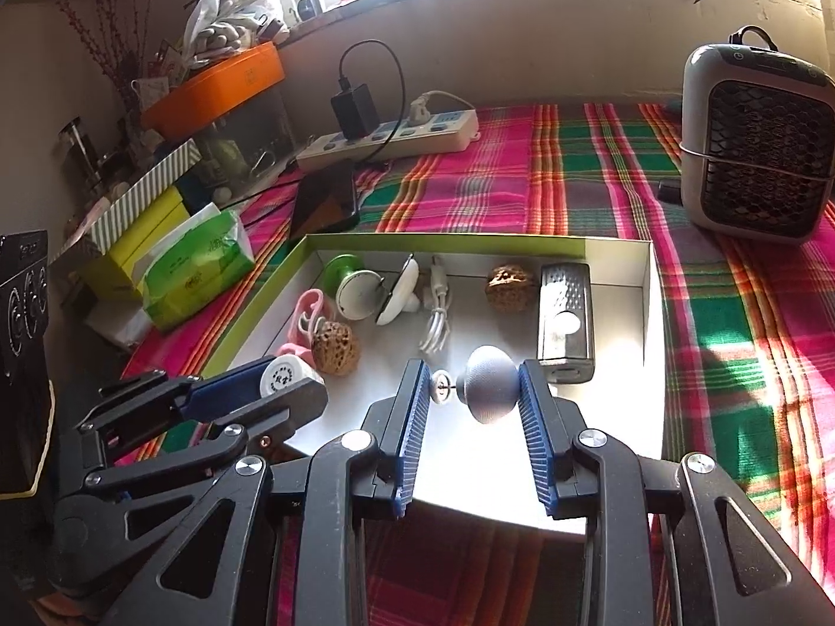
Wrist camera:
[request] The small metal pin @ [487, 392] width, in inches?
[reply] 0.8 inches
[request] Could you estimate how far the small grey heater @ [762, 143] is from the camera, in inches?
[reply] 6.1 inches
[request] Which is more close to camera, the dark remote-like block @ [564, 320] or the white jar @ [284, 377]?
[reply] The white jar
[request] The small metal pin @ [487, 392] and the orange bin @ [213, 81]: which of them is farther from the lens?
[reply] The orange bin
